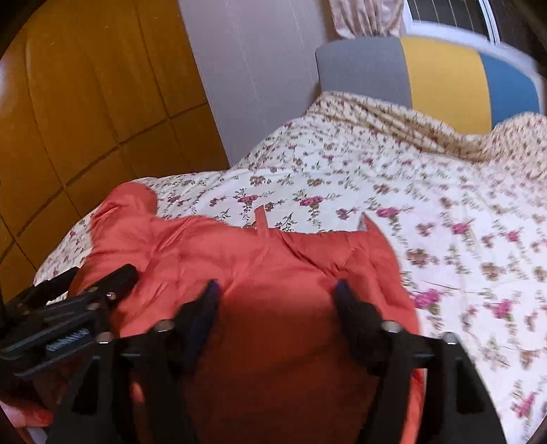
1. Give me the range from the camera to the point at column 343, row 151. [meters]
0.551
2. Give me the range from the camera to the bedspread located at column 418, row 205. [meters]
0.244
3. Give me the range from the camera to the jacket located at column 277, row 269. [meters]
0.149
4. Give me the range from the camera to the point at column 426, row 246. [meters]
0.195
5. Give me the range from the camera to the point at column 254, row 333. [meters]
0.113
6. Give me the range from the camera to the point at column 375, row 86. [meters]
0.678
